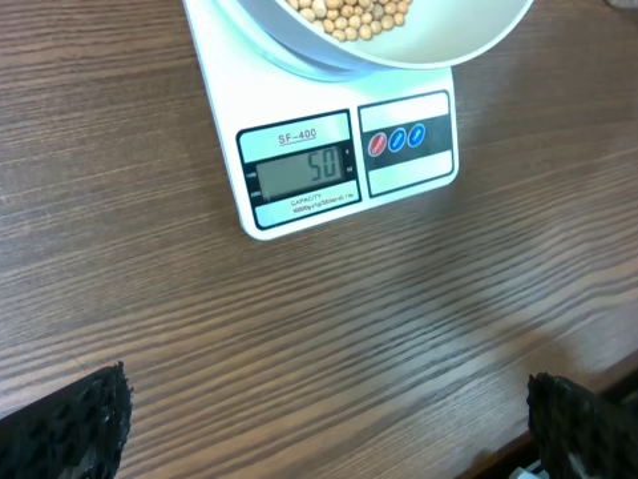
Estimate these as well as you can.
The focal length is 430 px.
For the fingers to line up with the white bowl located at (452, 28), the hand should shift 5.6 centimeters right.
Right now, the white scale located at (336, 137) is 17.9 centimeters from the gripper tips.
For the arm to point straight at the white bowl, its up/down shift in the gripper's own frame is 7.3 centimeters up.
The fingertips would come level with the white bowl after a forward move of 16.6 centimeters.
